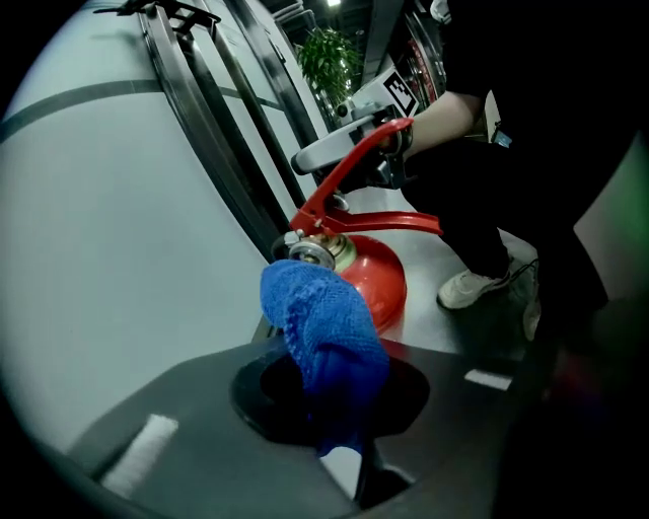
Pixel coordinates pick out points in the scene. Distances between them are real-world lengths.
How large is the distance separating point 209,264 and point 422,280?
724 millimetres

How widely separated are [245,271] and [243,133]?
0.456 meters

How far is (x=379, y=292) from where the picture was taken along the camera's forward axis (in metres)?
0.116

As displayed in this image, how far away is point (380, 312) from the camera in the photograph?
11.5cm

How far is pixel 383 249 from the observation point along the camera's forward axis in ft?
0.456

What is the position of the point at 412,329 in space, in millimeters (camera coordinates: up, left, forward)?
(-263, -319, 479)

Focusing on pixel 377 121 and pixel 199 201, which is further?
pixel 199 201

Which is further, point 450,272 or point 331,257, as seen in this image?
point 450,272

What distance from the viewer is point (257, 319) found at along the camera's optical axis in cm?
35.1

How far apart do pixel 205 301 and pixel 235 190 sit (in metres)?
0.231

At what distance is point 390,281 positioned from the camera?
12.0cm

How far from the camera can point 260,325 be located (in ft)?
1.163

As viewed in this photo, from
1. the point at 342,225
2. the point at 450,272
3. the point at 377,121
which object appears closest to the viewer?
the point at 342,225

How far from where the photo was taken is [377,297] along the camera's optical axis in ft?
0.375

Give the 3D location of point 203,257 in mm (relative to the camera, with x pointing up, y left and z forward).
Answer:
(-1, 236, 254)

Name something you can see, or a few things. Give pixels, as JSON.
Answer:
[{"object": "blue cloth", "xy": [316, 322]}]

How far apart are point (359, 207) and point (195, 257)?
130.5 cm

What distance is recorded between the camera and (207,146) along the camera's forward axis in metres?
0.221
